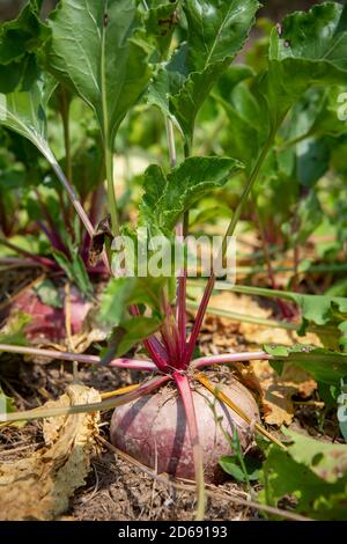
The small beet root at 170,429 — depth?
26.7 inches
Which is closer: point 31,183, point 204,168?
point 204,168
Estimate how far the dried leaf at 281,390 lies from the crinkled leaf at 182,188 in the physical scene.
7.6 inches
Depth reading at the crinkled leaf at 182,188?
26.4 inches
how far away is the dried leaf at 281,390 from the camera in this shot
30.3 inches
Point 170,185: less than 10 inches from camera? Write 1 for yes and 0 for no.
0
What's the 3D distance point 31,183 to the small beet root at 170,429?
12.7 inches
